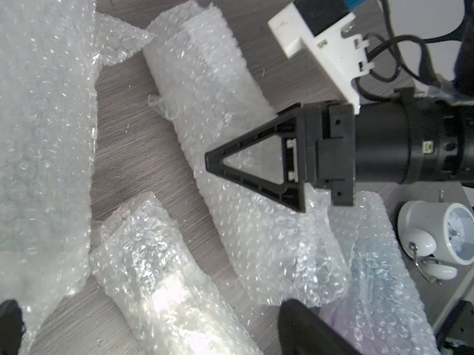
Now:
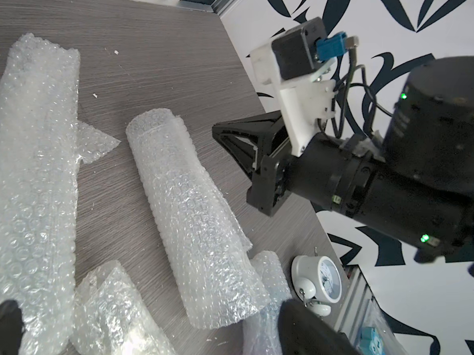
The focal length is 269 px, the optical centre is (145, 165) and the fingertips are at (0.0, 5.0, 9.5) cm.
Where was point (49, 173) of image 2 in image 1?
[59, 74]
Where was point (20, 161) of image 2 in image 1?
[19, 59]
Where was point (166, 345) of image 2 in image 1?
[214, 297]
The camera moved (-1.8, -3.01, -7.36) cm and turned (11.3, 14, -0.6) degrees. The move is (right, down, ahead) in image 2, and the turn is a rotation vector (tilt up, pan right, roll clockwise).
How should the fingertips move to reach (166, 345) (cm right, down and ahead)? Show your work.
In image 1: (214, 297)
Lens distortion: small, but non-square pixels can throw off triangulation
Depth by eye ~ 26.8 cm
Right of the camera ~ 2.1 cm
Down from the camera ~ 16.9 cm
From the fingertips = (right, down, depth) - fingertips = (2.1, 16.9, 26.8) - (0.0, 5.0, 9.5) = (2.1, 11.9, 17.3) cm
Between the fingers? no
